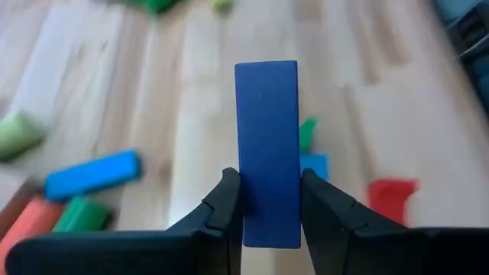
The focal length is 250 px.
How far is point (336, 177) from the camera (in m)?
0.232
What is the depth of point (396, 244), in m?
0.042
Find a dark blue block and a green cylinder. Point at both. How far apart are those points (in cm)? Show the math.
Dark blue block: pixel (267, 100), depth: about 9.1 cm
Green cylinder: pixel (85, 215), depth: about 19.1 cm
Gap in the image plane: about 15.2 cm
Depth gap = 19.1 - 9.1 = 10.0 cm
Total distance = sqrt(gap in the image plane^2 + depth gap^2) = sqrt(15.2^2 + 10.0^2) = 18.2 cm
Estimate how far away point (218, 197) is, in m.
0.077
